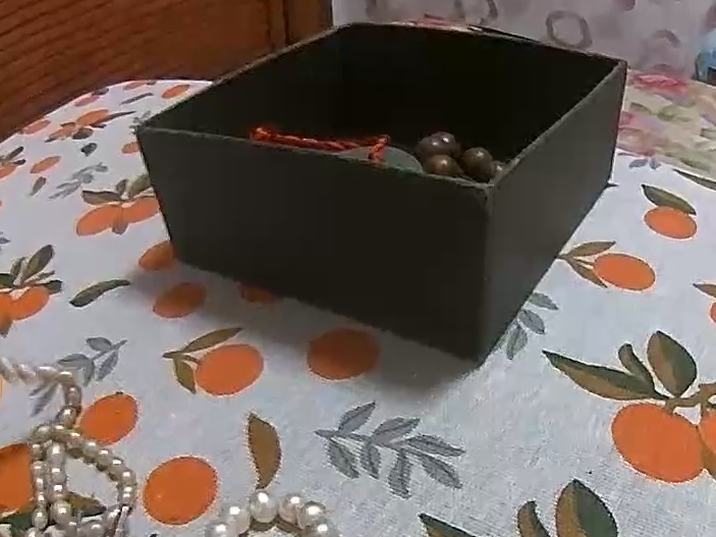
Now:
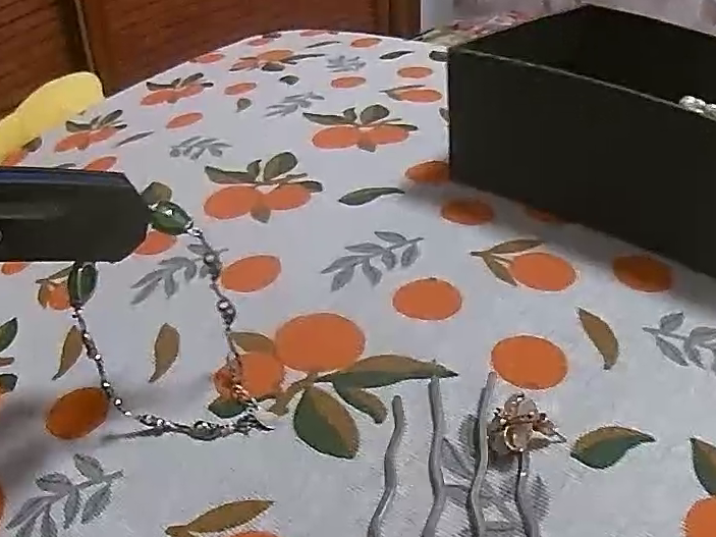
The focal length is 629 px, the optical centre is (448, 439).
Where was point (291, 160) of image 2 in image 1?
[49, 254]
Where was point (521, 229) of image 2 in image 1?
[225, 316]
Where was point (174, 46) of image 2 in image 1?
[56, 94]
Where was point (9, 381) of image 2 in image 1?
out of view
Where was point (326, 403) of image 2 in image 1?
out of view
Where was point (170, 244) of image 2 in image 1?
out of view
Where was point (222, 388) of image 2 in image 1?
out of view
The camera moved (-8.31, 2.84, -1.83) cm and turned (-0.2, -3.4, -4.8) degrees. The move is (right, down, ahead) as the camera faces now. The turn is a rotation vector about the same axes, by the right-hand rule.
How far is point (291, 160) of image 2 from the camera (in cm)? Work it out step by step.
Same point in image 1: (49, 254)
Lens distortion: too large to triangulate
Depth by eye ≈ 25.1 cm
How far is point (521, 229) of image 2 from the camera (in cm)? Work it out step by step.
Same point in image 1: (225, 316)
Lens distortion: too large to triangulate
Depth by eye ≈ 21.4 cm
